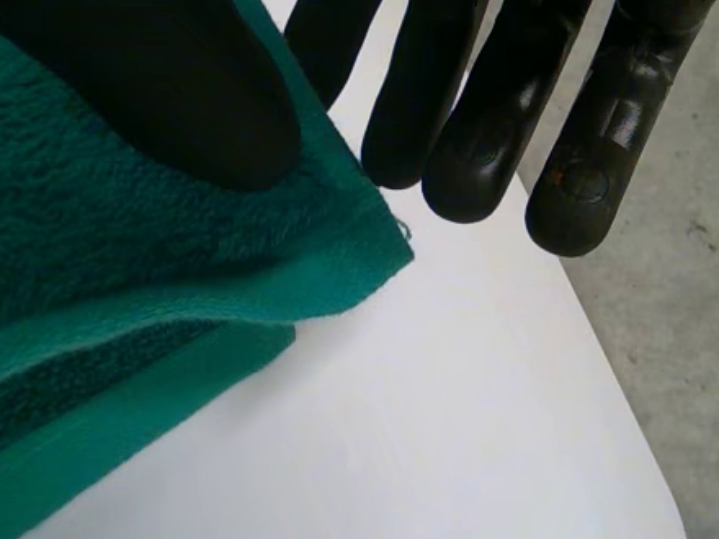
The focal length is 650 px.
Comparing how far point <358, 420> and point <484, 270> are from the camera, the farther is point <484, 270>.
The camera sees point <448, 301> at a depth of 33.1 cm.
In camera coordinates, point <685, 180> has a depth of 48.1 cm.
